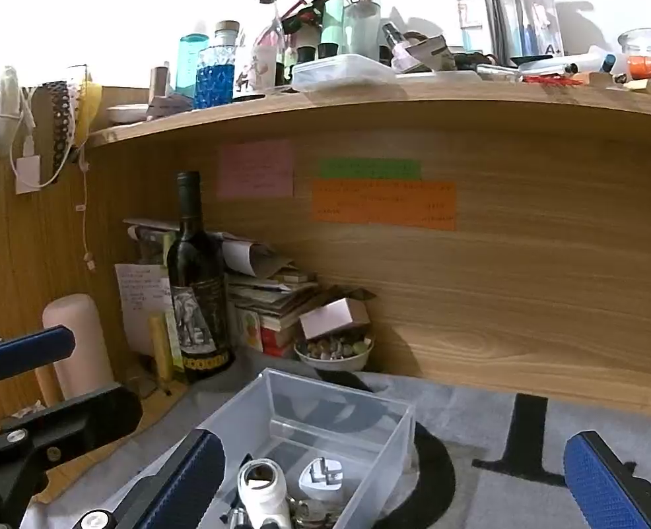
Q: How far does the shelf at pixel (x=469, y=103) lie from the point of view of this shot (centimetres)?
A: 28.4 cm
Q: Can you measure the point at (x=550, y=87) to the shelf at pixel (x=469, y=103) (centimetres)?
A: 6.7 cm
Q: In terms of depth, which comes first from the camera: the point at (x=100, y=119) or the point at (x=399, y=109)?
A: the point at (x=399, y=109)
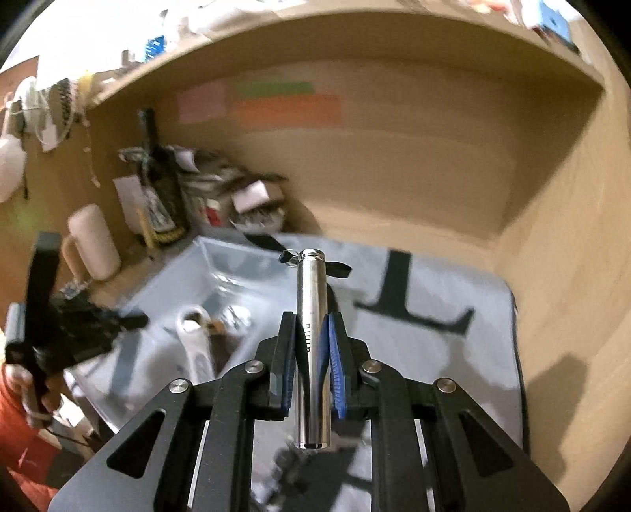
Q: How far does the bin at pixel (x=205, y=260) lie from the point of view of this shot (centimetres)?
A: 33.8 cm
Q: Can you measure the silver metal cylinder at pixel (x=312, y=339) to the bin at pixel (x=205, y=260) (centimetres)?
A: 28.0 cm
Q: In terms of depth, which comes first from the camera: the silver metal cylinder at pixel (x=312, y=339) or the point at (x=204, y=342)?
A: the silver metal cylinder at pixel (x=312, y=339)
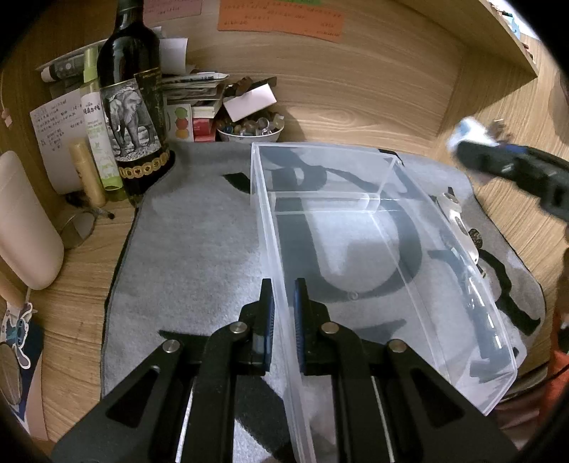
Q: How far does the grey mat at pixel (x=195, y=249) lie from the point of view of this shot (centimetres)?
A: 19.5 cm
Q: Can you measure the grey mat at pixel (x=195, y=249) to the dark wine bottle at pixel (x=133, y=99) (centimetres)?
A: 16.0 cm
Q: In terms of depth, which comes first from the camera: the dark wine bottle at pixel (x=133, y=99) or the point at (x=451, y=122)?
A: the dark wine bottle at pixel (x=133, y=99)
